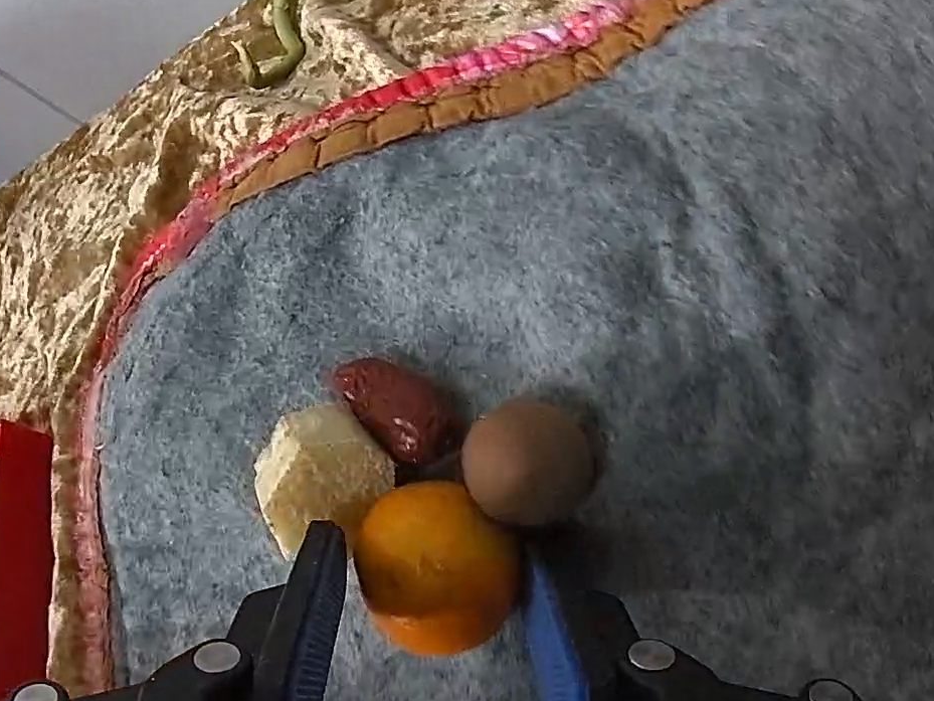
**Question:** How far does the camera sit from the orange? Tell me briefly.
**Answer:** 102 millimetres.

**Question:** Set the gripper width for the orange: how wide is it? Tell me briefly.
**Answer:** That'd be about 32 millimetres.

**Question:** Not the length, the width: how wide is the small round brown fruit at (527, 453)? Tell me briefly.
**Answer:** Probably around 24 millimetres.

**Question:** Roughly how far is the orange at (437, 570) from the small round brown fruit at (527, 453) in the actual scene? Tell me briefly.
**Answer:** It's about 25 millimetres.

